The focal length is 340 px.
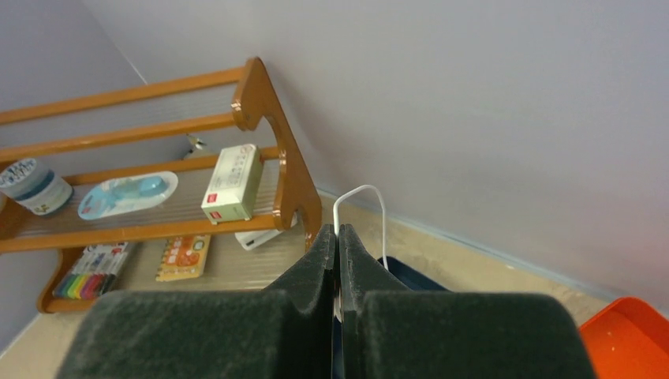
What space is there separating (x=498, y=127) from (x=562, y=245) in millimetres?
206

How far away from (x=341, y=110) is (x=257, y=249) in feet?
0.999

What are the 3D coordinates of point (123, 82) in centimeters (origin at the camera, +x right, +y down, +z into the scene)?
(-42.9, -22.2, 67.0)

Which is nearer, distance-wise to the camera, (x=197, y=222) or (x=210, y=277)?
(x=197, y=222)

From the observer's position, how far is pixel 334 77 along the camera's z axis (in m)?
0.389

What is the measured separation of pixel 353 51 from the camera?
13.58 inches

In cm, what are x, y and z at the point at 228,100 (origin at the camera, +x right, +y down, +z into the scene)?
(-13.2, -11.1, 40.0)

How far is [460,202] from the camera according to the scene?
1.522ft

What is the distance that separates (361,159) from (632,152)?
30.6cm

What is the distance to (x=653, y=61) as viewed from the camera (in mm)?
227

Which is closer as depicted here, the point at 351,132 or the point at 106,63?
the point at 351,132

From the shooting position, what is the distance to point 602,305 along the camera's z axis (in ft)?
1.485

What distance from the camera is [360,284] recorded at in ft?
0.269

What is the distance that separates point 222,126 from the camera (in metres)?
0.359

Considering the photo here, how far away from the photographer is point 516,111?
1.011ft

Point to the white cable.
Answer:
(383, 219)

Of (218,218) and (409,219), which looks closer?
(218,218)

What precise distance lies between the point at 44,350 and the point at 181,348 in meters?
0.775
